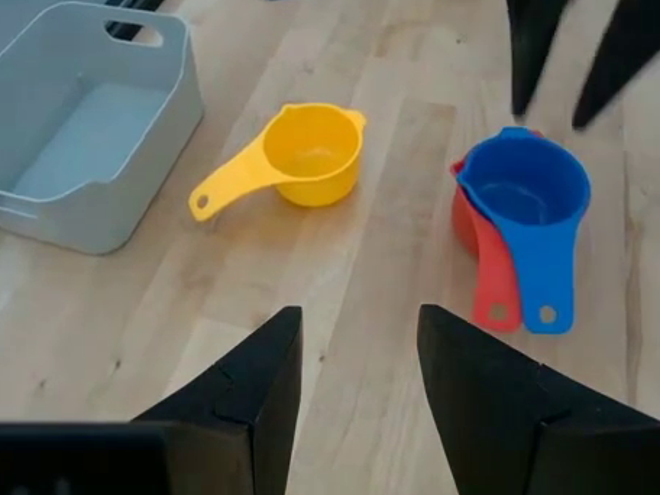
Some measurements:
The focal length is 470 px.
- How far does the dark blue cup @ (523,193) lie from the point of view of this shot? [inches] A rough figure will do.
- 14 inches.
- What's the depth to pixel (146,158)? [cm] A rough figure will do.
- 36 centimetres.
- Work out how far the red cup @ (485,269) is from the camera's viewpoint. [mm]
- 285 millimetres.
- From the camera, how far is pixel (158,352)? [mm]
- 317 millimetres.
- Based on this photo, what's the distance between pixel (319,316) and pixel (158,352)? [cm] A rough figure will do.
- 11 centimetres.
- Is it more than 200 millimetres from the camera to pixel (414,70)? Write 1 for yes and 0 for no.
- 1
